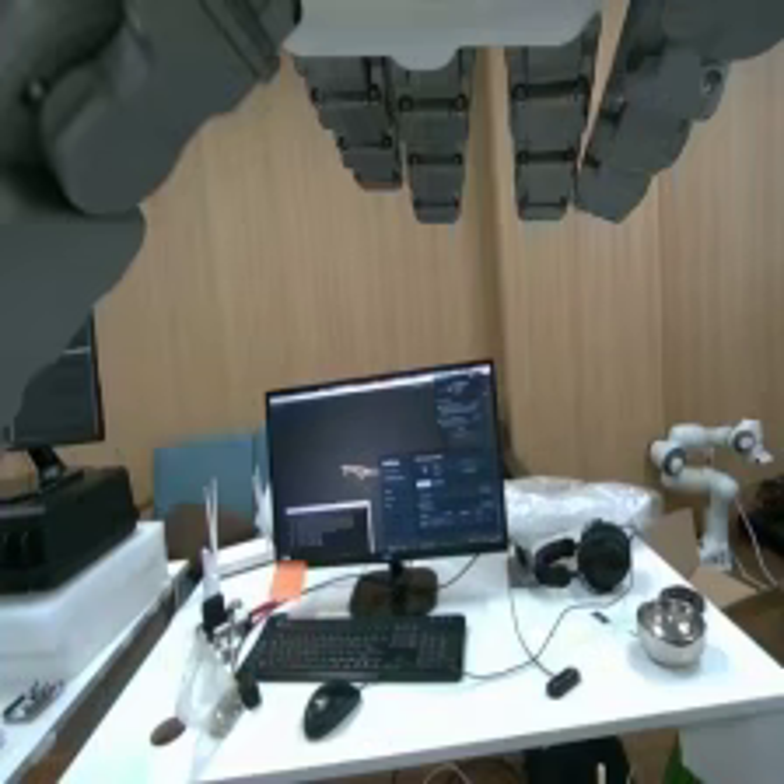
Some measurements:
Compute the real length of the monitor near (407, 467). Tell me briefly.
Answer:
Around 53.4 centimeters, longest side.
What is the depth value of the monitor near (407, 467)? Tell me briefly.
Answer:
Depth: 110.9 centimeters.
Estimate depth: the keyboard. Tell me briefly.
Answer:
93.6 centimeters from the camera.
